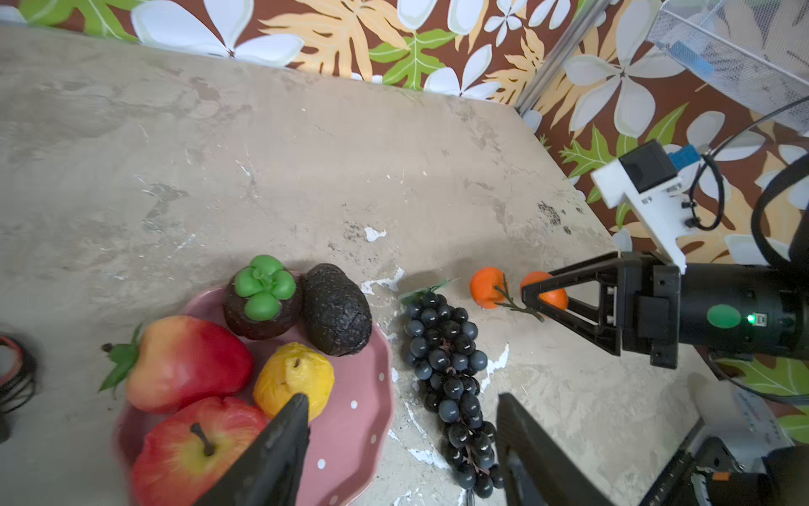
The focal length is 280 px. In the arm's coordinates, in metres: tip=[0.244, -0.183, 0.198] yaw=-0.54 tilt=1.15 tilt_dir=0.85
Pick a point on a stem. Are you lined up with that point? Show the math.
Stem: at (198, 433)
Spot straight below the gripper: (317, 449)
Offset right in the picture ≈ -0.074 m
Offset up in the picture ≈ 0.001 m
Picture right, in the arm's axes = (cos(yaw), sin(yaw)) = (cos(-0.54), sin(-0.54)) = (0.858, -0.514)
Picture up, in the arm's axes = (-sin(yaw), cos(yaw)) = (0.514, 0.858)
Move = offset right × picture right + offset up × picture up = -0.074 × (0.858, -0.514) + 0.001 × (0.514, 0.858) = (-0.063, 0.039) m
New position = tip + move = (0.244, -0.183) + (-0.063, 0.039) = (0.181, -0.144) m
Distance to move = √((-0.063)² + 0.039²) = 0.074 m
Lined up (within 0.02 m)? 0.074 ≥ 0.02, so no
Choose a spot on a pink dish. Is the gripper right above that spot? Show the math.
Pink dish: at (349, 429)
Spot straight below the gripper: (317, 449)
Offset right in the picture ≈ 0.025 m
Offset up in the picture ≈ 0.015 m
Picture right, in the arm's axes = (cos(yaw), sin(yaw)) = (cos(-0.54), sin(-0.54)) = (0.858, -0.514)
Picture up, in the arm's axes = (-sin(yaw), cos(yaw)) = (0.514, 0.858)
Move = offset right × picture right + offset up × picture up = 0.025 × (0.858, -0.514) + 0.015 × (0.514, 0.858) = (0.029, 0.000) m
New position = tip + move = (0.244, -0.183) + (0.029, 0.000) = (0.273, -0.183) m
Distance to move = √(0.029² + 0.000²) = 0.029 m
Lined up (within 0.02 m)? 0.029 ≥ 0.02, so no
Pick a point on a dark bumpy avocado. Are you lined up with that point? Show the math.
Dark bumpy avocado: at (335, 304)
Spot straight below the gripper: (317, 449)
Offset right in the picture ≈ -0.010 m (measured parallel to the ground, though from here the point appears right of the landing spot)
Offset up in the picture ≈ 0.089 m
Picture right, in the arm's axes = (cos(yaw), sin(yaw)) = (cos(-0.54), sin(-0.54)) = (0.858, -0.514)
Picture up, in the arm's axes = (-sin(yaw), cos(yaw)) = (0.514, 0.858)
Move = offset right × picture right + offset up × picture up = -0.010 × (0.858, -0.514) + 0.089 × (0.514, 0.858) = (0.037, 0.082) m
New position = tip + move = (0.244, -0.183) + (0.037, 0.082) = (0.281, -0.101) m
Distance to move = √(0.037² + 0.082²) = 0.090 m
Lined up (within 0.02 m)? 0.090 ≥ 0.02, so no
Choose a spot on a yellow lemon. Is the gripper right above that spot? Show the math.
Yellow lemon: at (299, 371)
Spot straight below the gripper: (317, 449)
Offset right in the picture ≈ -0.028 m
Offset up in the picture ≈ 0.038 m
Picture right, in the arm's axes = (cos(yaw), sin(yaw)) = (cos(-0.54), sin(-0.54)) = (0.858, -0.514)
Picture up, in the arm's axes = (-sin(yaw), cos(yaw)) = (0.514, 0.858)
Move = offset right × picture right + offset up × picture up = -0.028 × (0.858, -0.514) + 0.038 × (0.514, 0.858) = (-0.004, 0.047) m
New position = tip + move = (0.244, -0.183) + (-0.004, 0.047) = (0.240, -0.136) m
Distance to move = √((-0.004)² + 0.047²) = 0.047 m
Lined up (within 0.02 m)? 0.047 ≥ 0.02, so no
